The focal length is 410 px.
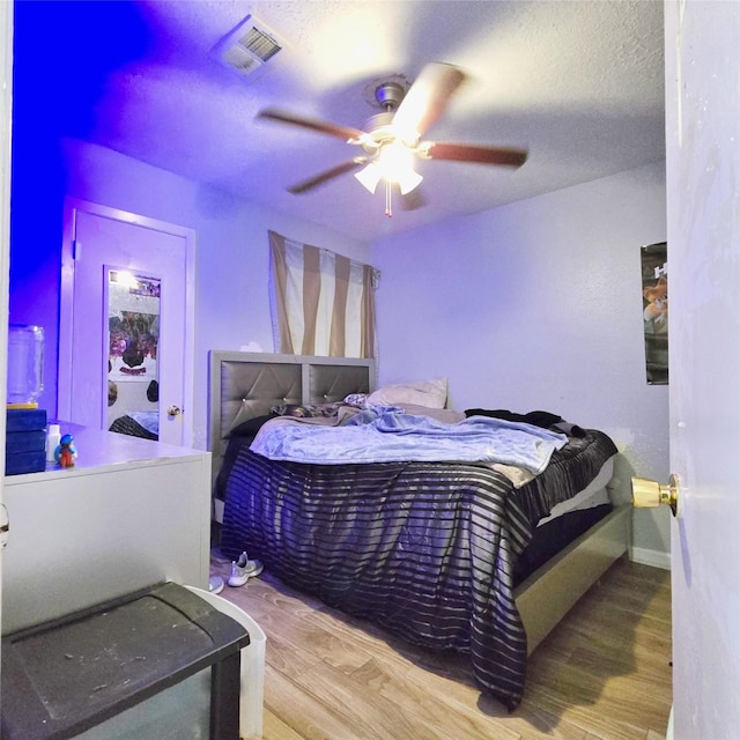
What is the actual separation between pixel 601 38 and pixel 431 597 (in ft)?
7.59

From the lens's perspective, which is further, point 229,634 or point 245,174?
point 245,174

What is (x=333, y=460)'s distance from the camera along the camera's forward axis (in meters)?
1.98

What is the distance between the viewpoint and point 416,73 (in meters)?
1.87

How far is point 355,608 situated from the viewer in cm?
183

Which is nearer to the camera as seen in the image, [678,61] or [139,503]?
[678,61]

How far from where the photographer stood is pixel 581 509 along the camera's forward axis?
7.05ft

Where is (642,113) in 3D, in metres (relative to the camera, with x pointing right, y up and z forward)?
(1.41, 1.33, 2.14)

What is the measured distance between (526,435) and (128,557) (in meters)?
1.75

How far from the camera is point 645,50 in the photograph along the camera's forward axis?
67.8 inches

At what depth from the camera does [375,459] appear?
1.89 meters

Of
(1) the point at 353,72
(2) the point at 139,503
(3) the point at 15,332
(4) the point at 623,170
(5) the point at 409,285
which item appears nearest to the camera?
(2) the point at 139,503

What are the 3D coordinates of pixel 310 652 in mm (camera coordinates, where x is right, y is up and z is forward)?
(-239, -1133, 1656)

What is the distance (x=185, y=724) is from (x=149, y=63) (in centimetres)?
236

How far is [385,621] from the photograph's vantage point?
1.73 m

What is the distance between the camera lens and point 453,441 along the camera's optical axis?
2.01 meters

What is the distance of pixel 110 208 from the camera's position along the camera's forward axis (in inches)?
97.3

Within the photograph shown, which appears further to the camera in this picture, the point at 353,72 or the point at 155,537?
the point at 353,72

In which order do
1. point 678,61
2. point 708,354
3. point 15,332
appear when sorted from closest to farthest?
1. point 708,354
2. point 678,61
3. point 15,332

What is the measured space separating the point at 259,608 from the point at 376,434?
1.03m

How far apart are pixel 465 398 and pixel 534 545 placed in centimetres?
190

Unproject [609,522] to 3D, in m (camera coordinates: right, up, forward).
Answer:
(1.33, -0.84, 2.29)

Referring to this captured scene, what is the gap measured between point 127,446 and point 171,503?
302mm
